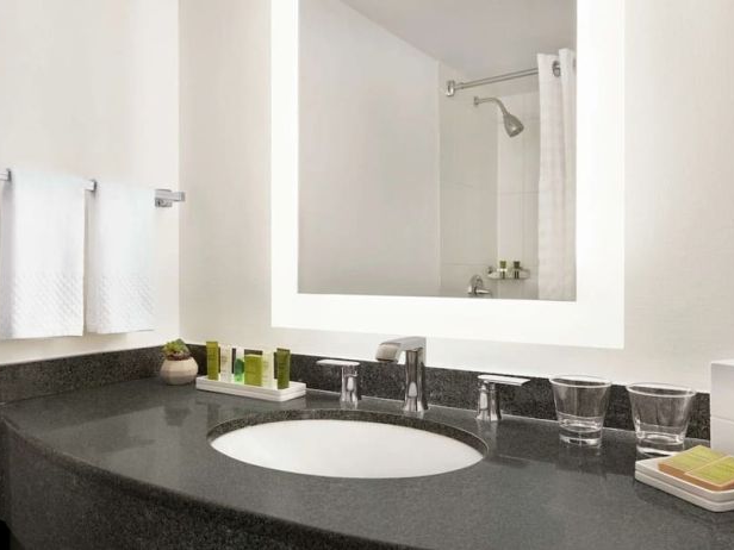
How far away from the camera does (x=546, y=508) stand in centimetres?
73

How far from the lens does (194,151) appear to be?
1.71 meters

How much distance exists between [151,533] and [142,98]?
3.99 feet

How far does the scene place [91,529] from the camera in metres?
0.90

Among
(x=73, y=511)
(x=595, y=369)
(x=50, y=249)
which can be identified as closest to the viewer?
(x=73, y=511)

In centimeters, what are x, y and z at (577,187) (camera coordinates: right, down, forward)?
(40, -17, 115)

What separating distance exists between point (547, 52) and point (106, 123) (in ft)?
3.54

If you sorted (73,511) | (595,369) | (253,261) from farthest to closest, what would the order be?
(253,261) > (595,369) > (73,511)

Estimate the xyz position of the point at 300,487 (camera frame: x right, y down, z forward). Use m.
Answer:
(-0.09, 0.28, 0.80)

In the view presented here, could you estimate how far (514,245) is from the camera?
4.06 feet

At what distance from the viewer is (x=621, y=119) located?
43.2 inches

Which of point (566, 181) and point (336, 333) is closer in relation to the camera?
point (566, 181)

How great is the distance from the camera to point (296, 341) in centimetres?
151

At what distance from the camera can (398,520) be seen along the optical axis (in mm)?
683

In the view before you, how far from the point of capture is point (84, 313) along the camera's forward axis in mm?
1447

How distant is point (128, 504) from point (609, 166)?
3.18 ft

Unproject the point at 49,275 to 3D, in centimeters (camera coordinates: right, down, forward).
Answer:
(-69, 0, 132)

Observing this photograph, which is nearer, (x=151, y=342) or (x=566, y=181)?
(x=566, y=181)

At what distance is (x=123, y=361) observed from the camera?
5.15ft

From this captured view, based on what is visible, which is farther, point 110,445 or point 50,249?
point 50,249

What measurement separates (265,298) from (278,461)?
49cm

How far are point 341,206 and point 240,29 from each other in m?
0.56

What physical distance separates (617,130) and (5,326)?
1267 millimetres
